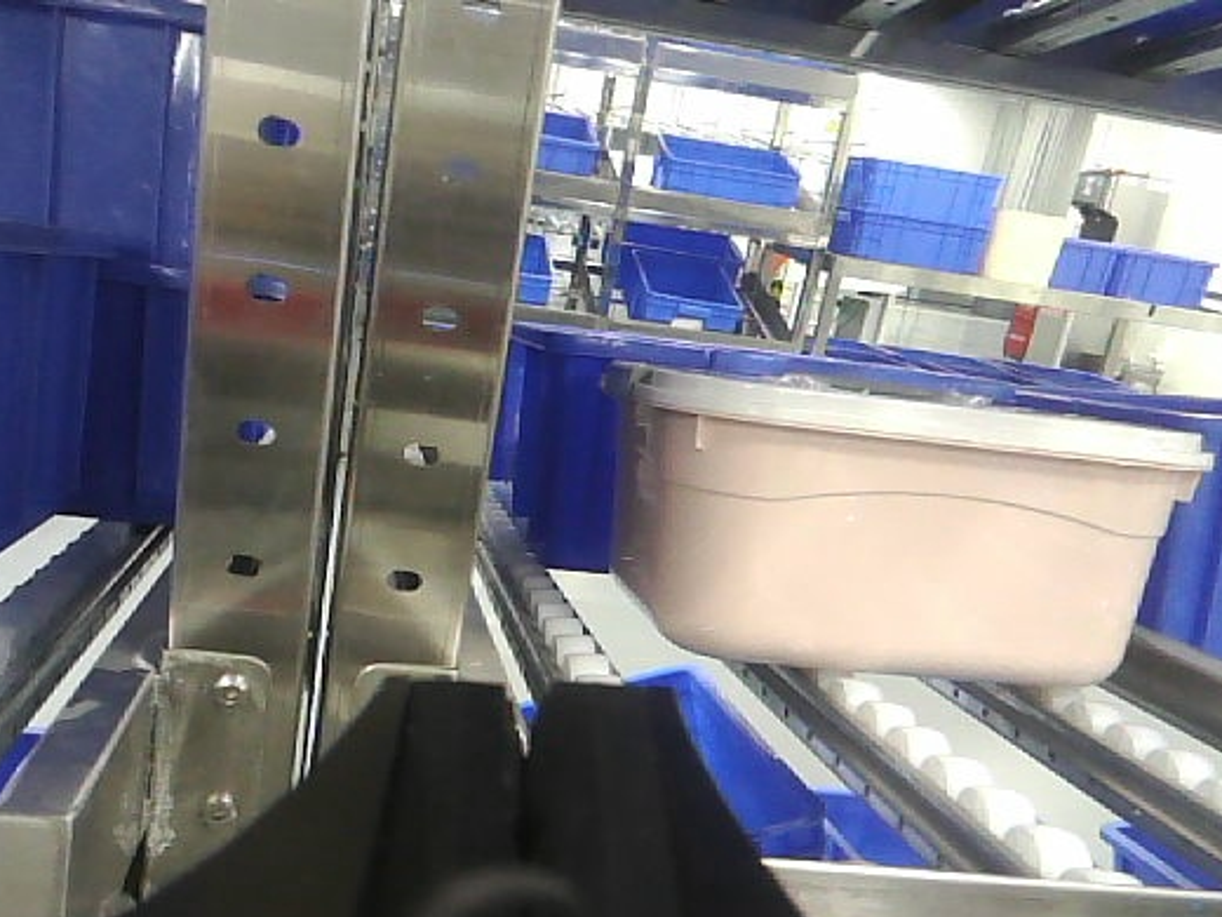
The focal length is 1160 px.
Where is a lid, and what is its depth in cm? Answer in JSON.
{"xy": [757, 400], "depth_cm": 56.9}
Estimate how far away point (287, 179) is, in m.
0.36
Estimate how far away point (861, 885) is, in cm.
34.5
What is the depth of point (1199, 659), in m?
0.75
